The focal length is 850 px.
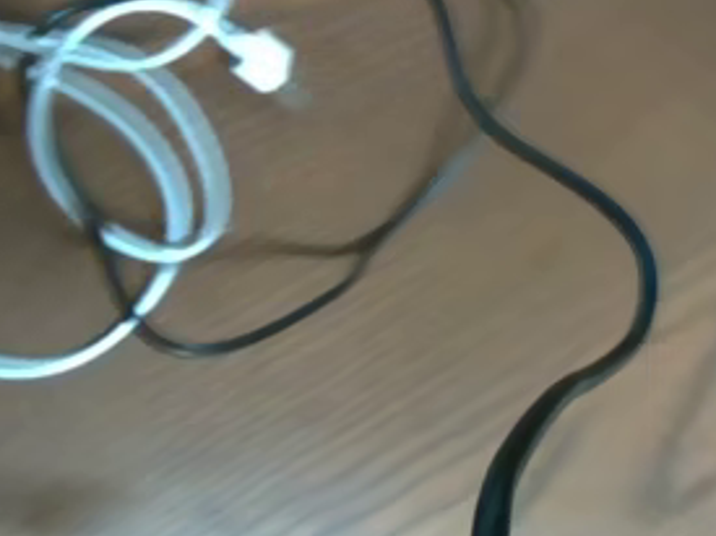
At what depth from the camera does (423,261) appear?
308mm

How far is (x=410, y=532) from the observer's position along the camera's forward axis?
0.950 feet

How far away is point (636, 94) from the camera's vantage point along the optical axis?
1.142 feet

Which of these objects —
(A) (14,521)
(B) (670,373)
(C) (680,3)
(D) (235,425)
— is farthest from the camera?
(C) (680,3)

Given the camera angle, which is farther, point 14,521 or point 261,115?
point 261,115

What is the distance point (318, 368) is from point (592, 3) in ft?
0.63

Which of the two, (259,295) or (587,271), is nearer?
(259,295)

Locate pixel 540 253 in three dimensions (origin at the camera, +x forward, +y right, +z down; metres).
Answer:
(0.322, 0.071, -0.006)

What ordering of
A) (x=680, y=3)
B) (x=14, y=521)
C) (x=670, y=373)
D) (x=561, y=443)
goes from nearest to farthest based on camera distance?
(x=14, y=521) < (x=561, y=443) < (x=670, y=373) < (x=680, y=3)

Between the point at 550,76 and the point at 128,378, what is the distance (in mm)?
195

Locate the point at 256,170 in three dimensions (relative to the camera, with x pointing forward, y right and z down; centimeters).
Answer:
(29.6, -3.3, -3.3)

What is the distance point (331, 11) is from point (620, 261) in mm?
146

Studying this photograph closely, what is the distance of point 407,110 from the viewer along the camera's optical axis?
0.32 m

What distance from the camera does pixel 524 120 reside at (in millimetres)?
329

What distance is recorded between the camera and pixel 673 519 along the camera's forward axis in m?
0.32

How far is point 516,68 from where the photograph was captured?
33.2 cm

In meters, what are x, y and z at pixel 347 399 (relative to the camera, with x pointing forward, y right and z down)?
(0.291, -0.003, 0.045)

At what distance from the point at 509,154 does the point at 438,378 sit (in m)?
0.09

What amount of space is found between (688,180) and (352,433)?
0.18 metres

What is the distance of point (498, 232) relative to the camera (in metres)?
0.32

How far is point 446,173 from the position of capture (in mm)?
316

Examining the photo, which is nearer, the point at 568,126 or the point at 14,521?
the point at 14,521

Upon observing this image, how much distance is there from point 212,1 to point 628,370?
20.5 cm
